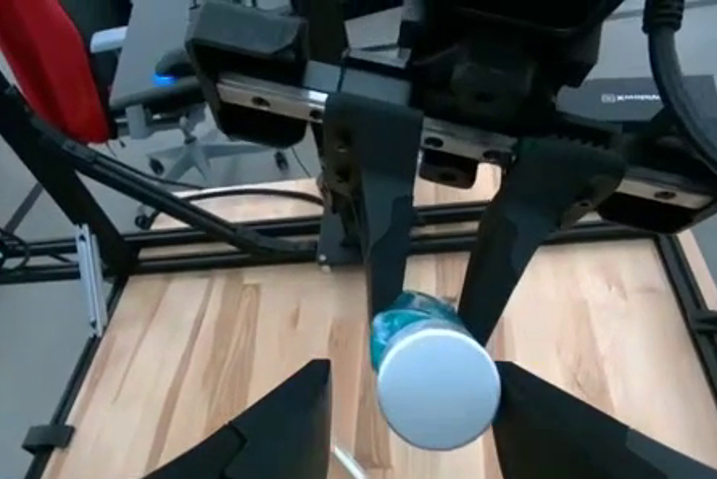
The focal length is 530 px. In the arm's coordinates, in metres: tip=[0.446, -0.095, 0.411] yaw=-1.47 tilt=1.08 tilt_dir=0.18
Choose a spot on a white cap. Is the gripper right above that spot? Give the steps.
White cap: at (437, 379)
Spot straight below the gripper: (411, 382)
Offset right in the picture ≈ 0.005 m
Offset up in the picture ≈ -0.009 m
Picture right, in the arm's axes = (cos(yaw), sin(yaw)) = (cos(-1.47), sin(-1.47)) = (0.101, -0.995)
Picture up, in the arm's axes = (-sin(yaw), cos(yaw)) = (0.995, 0.101)
Move = offset right × picture right + offset up × picture up = 0.005 × (0.101, -0.995) + (-0.009) × (0.995, 0.101) = (-0.008, -0.006) m
Target = tip + move = (0.446, -0.095) + (-0.008, -0.006) = (0.438, -0.101) m
Distance to move = √((-0.008)² + (-0.006)²) = 0.010 m
Lined up (within 0.02 m)? 0.010 < 0.02, so yes
